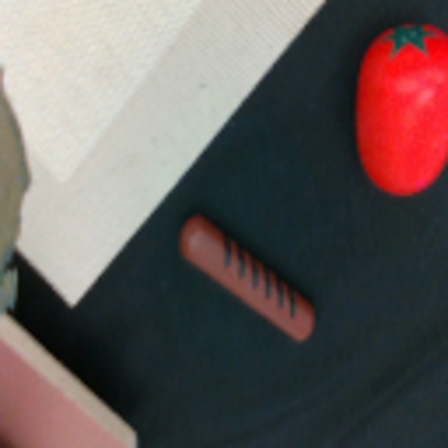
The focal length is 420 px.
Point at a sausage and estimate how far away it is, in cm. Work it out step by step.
Pixel: (250, 278)
Edges: (182, 228), (313, 327)
Apparent span = sqrt((313 - 182)^2 + (327 - 228)^2) = 164 px
True span: about 11.4 cm
Distance = focal length * true span / apparent span = 420 * 11.4 / 164 = 29.2 cm
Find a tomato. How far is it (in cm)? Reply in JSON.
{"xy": [404, 110], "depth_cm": 24.8}
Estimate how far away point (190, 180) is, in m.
0.28
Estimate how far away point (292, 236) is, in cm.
29.6
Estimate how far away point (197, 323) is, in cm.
30.7
